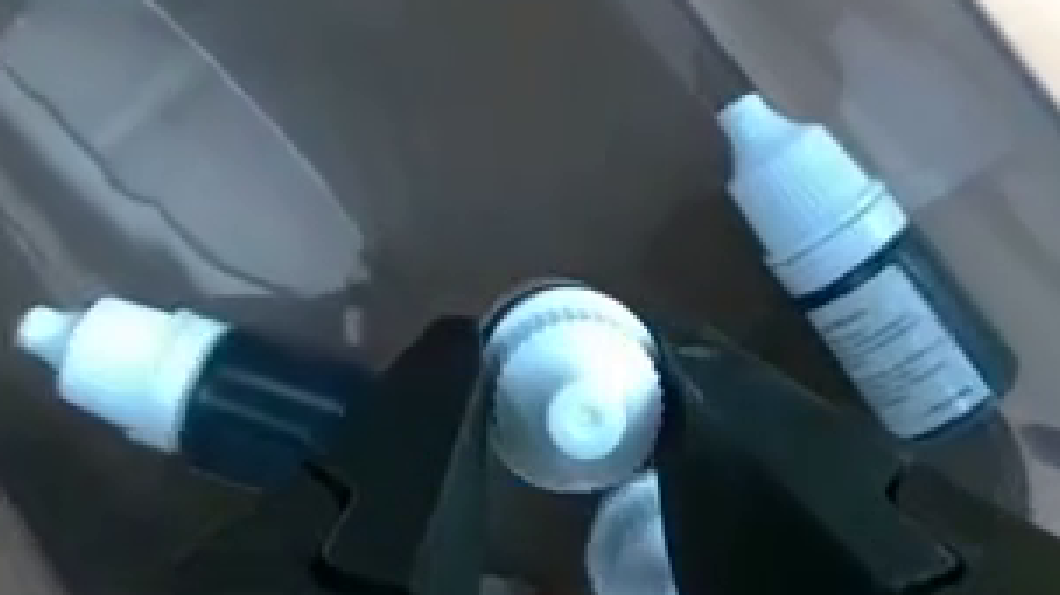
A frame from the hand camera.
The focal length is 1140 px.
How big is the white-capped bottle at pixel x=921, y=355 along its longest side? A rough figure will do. It measures roughly 0.05 metres.
